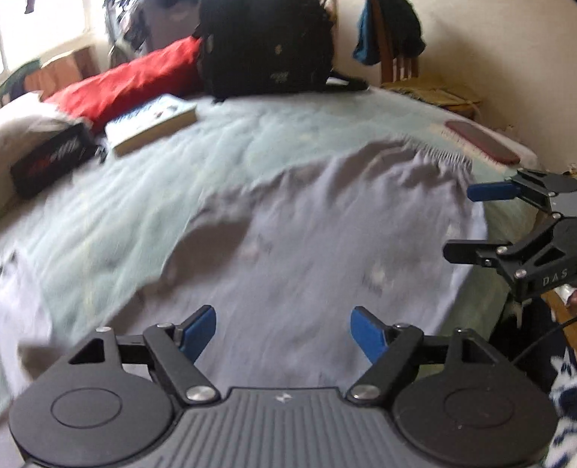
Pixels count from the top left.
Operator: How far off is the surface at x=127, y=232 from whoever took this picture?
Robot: 261 mm
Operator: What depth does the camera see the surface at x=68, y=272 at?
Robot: 223 mm
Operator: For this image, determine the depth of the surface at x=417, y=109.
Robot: 523 mm
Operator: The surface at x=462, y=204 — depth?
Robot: 265 mm
